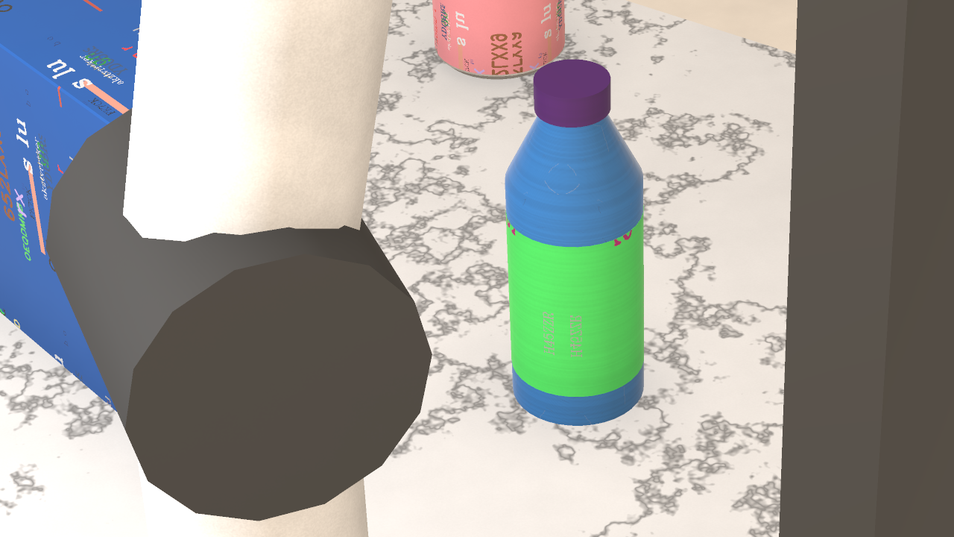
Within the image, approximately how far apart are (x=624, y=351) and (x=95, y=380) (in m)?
0.224

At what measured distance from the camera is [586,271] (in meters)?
1.040

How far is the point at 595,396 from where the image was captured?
1.075 meters

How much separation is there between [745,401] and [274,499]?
31.8 centimetres

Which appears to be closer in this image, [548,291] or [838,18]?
[838,18]

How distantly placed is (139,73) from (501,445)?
331mm

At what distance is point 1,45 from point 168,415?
0.303 metres

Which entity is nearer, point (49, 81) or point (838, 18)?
point (838, 18)

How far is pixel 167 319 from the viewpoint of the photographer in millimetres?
776

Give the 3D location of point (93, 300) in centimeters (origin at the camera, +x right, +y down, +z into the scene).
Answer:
(-11.9, 1.0, 82.0)

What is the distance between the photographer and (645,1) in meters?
3.005

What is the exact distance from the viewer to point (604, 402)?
1.079 meters

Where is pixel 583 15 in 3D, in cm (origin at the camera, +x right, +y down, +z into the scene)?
(5.5, -13.1, 136.6)

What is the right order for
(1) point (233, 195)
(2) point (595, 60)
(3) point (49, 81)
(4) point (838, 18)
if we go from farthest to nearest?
(2) point (595, 60), (3) point (49, 81), (1) point (233, 195), (4) point (838, 18)

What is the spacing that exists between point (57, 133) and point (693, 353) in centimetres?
28.5

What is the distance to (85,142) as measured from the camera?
0.857 m

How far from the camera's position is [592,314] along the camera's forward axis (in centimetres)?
105.2

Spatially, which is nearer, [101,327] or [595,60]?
[101,327]

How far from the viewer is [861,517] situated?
1.575ft

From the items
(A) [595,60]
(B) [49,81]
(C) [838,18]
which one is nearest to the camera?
(C) [838,18]

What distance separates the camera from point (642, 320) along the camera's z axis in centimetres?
107.9

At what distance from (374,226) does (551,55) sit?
0.528 feet

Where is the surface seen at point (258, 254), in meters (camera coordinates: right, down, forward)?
(-0.065, -0.004, 0.781)
